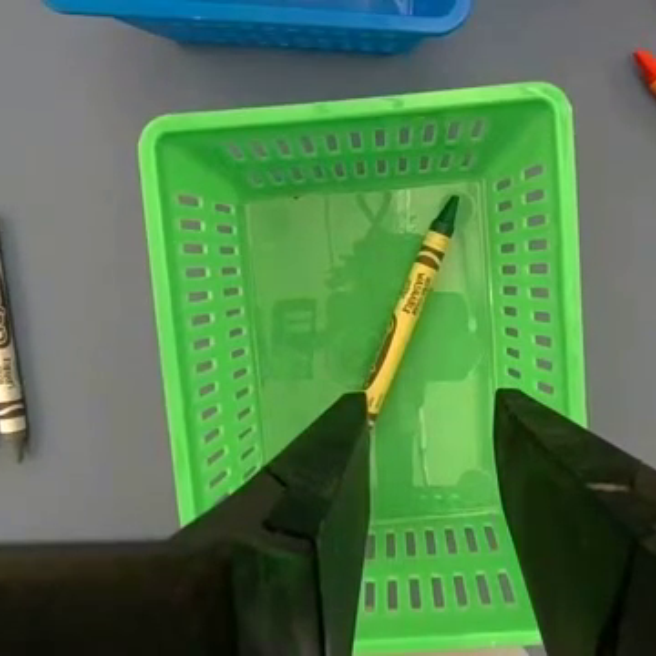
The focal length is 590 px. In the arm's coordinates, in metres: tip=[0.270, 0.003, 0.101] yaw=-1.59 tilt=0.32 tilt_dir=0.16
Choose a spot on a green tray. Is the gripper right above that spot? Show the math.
Green tray: at (359, 347)
Spot straight below the gripper: (420, 366)
Offset right in the image ≈ -0.021 m
Offset up in the image ≈ 0.008 m
Image right, in the arm's axes = (cos(yaw), sin(yaw)) = (cos(-1.59), sin(-1.59)) = (-0.019, -1.000)
Image up, in the arm's axes = (-sin(yaw), cos(yaw)) = (1.000, -0.019)
Move = offset right × image right + offset up × image up = -0.021 × (-0.019, -1.000) + 0.008 × (1.000, -0.019) = (0.008, 0.021) m
New position = tip + move = (0.270, 0.003) + (0.008, 0.021) = (0.278, 0.024) m
Distance to move = √(0.008² + 0.021²) = 0.022 m
Lined up (within 0.02 m)? 0.022 ≥ 0.02, so no
